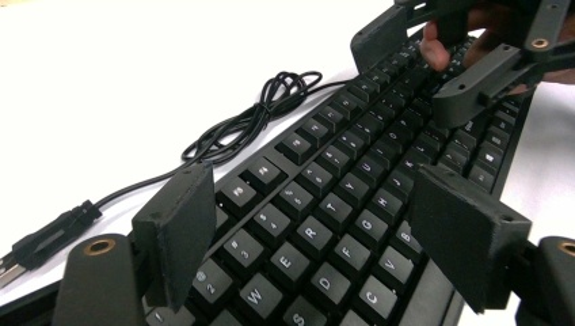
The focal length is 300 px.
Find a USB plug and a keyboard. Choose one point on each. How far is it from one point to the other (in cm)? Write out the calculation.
USB plug: at (45, 242), depth ≈ 12.8 cm
Keyboard: at (318, 261), depth ≈ 13.7 cm
Gap across the image ≈ 12.1 cm
Depth gap = 13.7 − 12.8 = 0.9 cm
Total distance = √(gap across the image² + depth gap²) = √(12.1² + 0.9²) = 12.1 cm
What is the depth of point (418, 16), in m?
0.20
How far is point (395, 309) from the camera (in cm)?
13.0
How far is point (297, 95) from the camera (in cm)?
22.4
